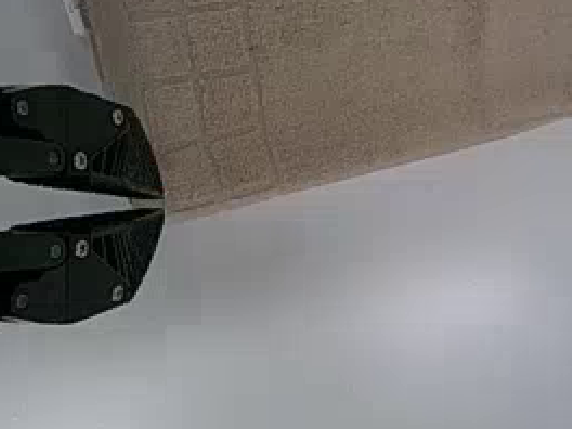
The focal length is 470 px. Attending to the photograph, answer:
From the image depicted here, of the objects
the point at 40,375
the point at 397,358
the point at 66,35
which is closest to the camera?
the point at 66,35

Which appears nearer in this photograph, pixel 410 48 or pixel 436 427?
pixel 410 48

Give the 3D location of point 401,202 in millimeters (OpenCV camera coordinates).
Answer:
(74, -8, 295)

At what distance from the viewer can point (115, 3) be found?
21.5cm

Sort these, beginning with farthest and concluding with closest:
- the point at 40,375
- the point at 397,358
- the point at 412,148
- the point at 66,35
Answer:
the point at 397,358, the point at 412,148, the point at 40,375, the point at 66,35

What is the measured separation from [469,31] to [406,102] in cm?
6.3

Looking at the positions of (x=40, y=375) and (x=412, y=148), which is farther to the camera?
(x=412, y=148)

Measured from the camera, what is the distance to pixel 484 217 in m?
0.32

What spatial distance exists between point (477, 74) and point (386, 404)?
238mm

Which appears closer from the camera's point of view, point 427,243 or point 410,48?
point 410,48

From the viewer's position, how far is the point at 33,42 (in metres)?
0.21

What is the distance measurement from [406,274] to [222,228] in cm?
13.0

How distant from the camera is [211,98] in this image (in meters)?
0.24

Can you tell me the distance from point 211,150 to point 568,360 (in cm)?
37.0

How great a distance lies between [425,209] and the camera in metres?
0.30

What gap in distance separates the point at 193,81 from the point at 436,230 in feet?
0.60

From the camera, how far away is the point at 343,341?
308 millimetres

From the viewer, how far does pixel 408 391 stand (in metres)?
0.34

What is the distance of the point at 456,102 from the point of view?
29.5 cm

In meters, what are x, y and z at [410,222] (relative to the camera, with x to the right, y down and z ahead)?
(0.081, 0.005, 0.302)

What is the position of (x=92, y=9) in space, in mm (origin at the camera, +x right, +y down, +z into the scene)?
(-86, -92, 213)

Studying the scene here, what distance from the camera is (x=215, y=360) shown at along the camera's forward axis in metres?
0.28

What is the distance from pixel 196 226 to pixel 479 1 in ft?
0.73
